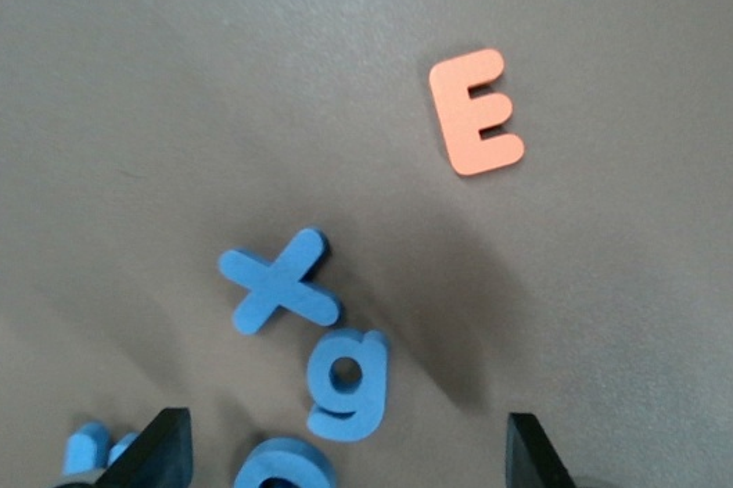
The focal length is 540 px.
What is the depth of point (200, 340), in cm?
17.0
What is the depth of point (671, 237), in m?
0.156
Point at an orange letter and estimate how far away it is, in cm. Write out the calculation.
Location: (464, 117)
Opposite edges: (462, 56), (491, 169)
Size in pixels = √((491 - 462)² + (169 - 56)²) = 117 px
Actual size ≈ 3.2 cm
Distance from the camera = focal length · actual size / size in pixels = 540 · 3.2 / 117 = 14.8 cm
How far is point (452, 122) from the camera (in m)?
0.148
